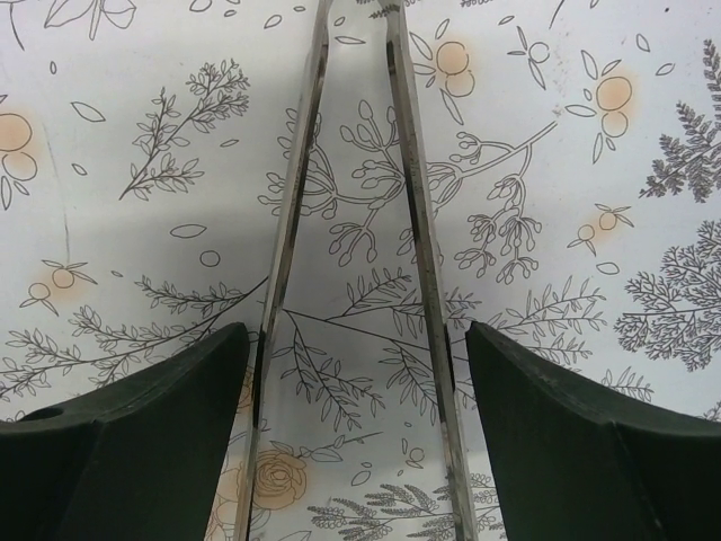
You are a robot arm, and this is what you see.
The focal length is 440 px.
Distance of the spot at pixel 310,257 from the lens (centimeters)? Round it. 15cm
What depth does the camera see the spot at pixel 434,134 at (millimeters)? 146mm
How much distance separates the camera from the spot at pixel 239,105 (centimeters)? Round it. 14cm
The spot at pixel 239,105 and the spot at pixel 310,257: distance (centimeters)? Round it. 5cm
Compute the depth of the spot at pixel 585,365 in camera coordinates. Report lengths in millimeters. 171mm
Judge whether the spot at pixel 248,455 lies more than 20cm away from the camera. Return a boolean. false
